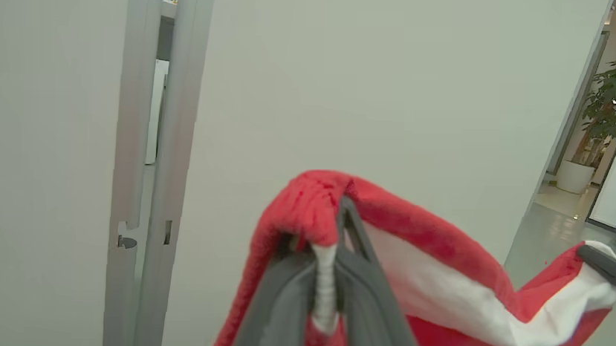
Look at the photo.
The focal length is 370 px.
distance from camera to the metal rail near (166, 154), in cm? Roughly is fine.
Approx. 44 cm
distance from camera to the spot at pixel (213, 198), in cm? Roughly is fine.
Approx. 48 cm
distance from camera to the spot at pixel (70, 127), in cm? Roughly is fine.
Approx. 37 cm
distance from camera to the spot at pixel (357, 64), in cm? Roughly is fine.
Approx. 54 cm
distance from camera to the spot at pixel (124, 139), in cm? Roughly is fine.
Approx. 41 cm
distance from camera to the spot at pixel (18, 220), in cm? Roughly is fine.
Approx. 37 cm
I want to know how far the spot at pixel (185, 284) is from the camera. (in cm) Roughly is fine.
Approx. 50 cm
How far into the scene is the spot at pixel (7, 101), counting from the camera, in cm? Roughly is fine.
Approx. 34 cm
